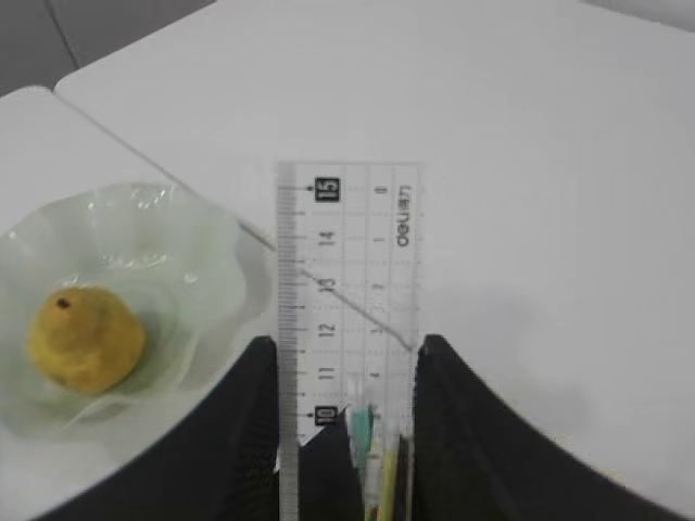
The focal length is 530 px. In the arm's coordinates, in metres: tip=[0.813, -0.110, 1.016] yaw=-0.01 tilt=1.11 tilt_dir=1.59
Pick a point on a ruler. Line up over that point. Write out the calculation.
Ruler: at (348, 315)
Where the gripper would land: (344, 351)
Gap right in the picture ≈ 0.001 m
Gap up in the picture ≈ 0.003 m
Picture right, in the arm's axes = (cos(yaw), sin(yaw)) = (cos(-0.01), sin(-0.01)) = (1.000, -0.010)
Picture up, in the arm's axes = (-sin(yaw), cos(yaw)) = (0.010, 1.000)
Move = gap right × picture right + gap up × picture up = 0.001 × (1.000, -0.010) + 0.003 × (0.010, 1.000) = (0.001, 0.003) m
Goal = tip + move = (0.813, -0.110) + (0.001, 0.003) = (0.814, -0.107) m
Distance to move = √(0.001² + 0.003²) = 0.003 m
Lined up before the move (within 0.02 m)? 0.003 < 0.02, so yes
